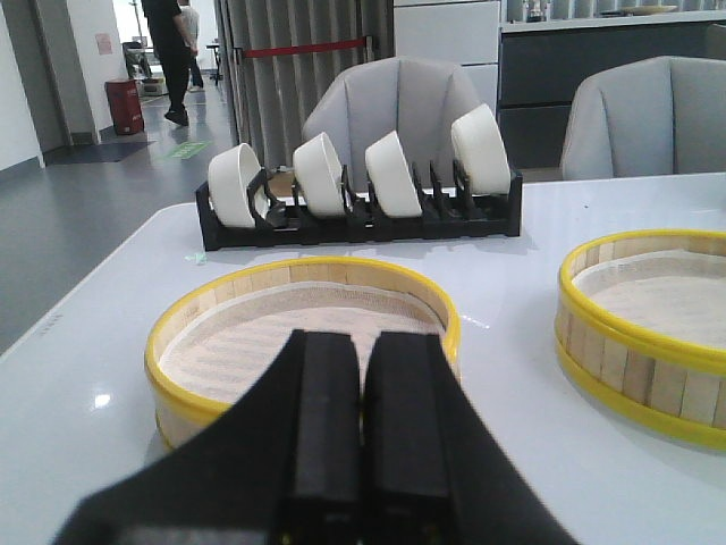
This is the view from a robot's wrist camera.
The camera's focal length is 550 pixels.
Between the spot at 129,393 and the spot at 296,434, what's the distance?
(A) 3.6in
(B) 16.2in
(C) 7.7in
B
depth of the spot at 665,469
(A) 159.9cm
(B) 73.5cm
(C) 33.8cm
C
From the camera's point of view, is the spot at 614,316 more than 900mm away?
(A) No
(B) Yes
A
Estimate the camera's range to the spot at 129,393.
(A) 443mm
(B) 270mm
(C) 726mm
A
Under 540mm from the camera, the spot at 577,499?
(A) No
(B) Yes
B
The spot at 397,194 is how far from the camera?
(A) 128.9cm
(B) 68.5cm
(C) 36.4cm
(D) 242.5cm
B
